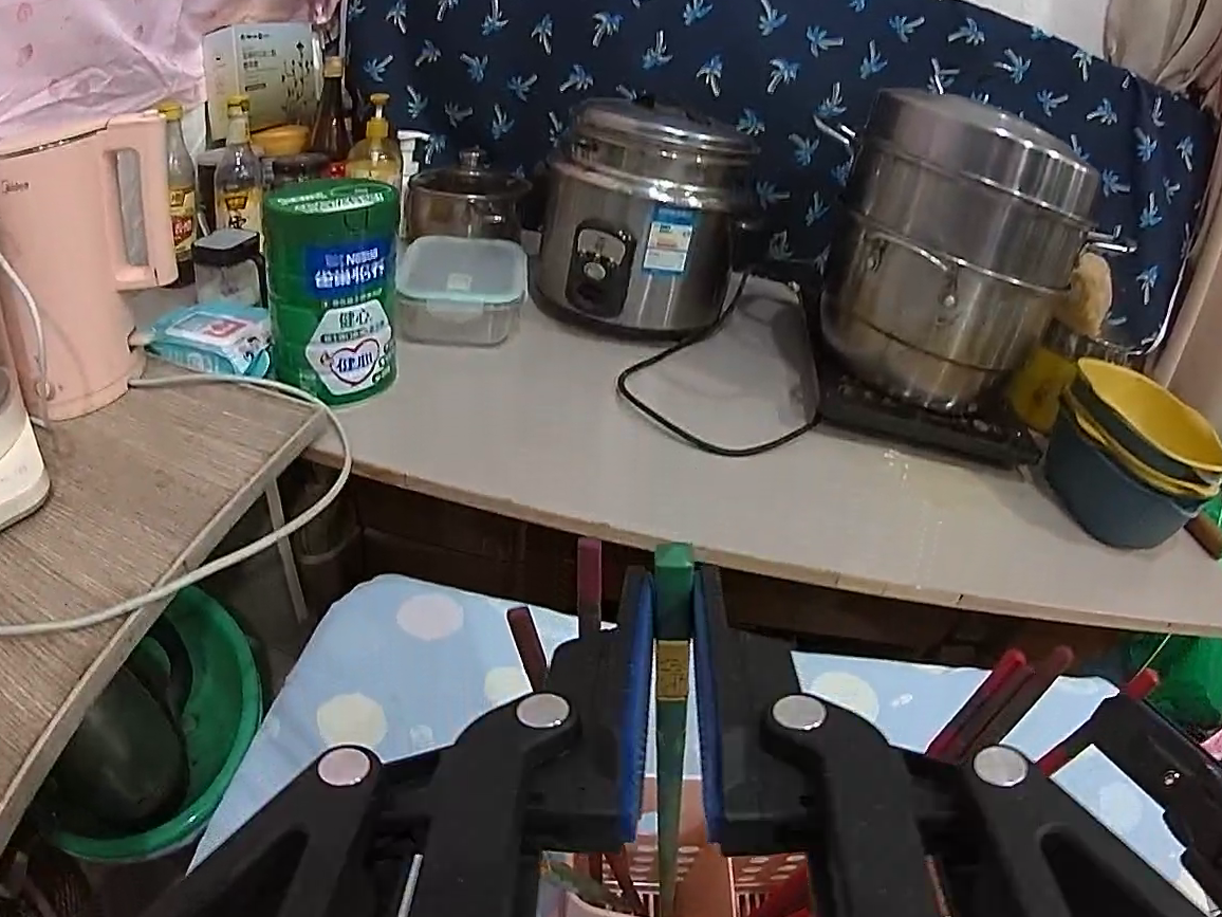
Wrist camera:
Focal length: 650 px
Do you think the rice cooker located at (645,219) is narrow enough for the gripper fingers if they open to 11 centimetres?
(a) No
(b) Yes
(a) No

Does the pale blue dotted cloth located at (385,680) need to be pushed right or left to be horizontally centred in the photo?
(a) left
(b) right
(b) right

Seen from the camera, does the dark blue patterned cloth located at (777,24) appear farther or closer than the green tin located at (333,285)?
(a) closer
(b) farther
(b) farther

Using the dark blue patterned cloth located at (777,24) as the origin, is the rice cooker located at (645,219) up or down along the image's vertical axis?
(a) down
(b) up
(a) down

